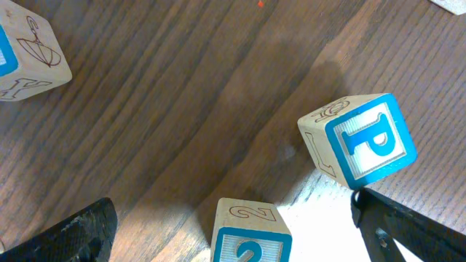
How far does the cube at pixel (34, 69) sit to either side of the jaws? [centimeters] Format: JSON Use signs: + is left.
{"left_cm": 7.4}
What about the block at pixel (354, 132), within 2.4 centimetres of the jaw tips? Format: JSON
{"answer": false}
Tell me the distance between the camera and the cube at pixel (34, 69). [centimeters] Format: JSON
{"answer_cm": 8.8}
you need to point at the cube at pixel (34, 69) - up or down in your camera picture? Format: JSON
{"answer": "up"}
